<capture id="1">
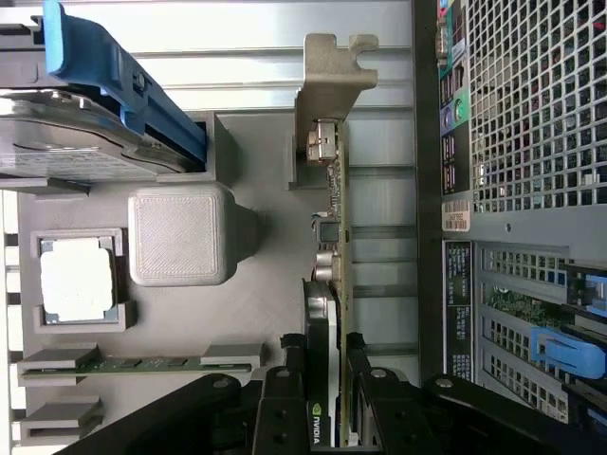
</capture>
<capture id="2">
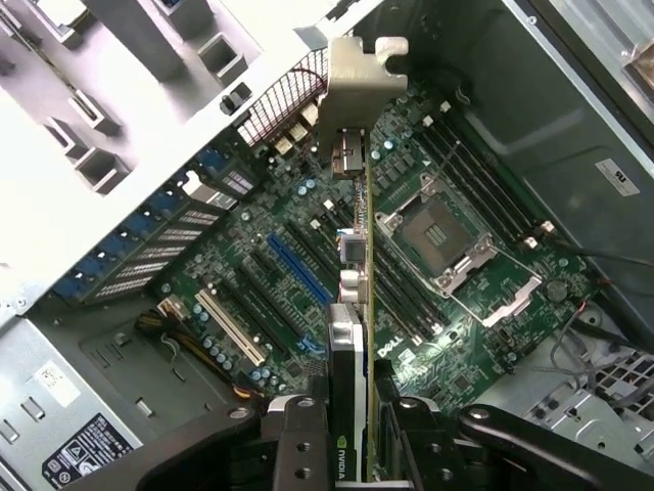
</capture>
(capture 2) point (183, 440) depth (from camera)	9 cm
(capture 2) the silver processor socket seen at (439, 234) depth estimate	38 cm
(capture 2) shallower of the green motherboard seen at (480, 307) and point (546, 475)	point (546, 475)
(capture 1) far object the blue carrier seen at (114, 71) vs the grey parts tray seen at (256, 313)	the grey parts tray
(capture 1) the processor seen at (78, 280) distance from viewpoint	23 cm
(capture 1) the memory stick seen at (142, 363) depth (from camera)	24 cm
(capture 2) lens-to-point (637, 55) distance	40 cm
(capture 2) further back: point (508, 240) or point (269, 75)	point (508, 240)
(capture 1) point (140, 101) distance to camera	12 cm
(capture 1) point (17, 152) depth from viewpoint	14 cm
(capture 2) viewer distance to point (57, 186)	39 cm
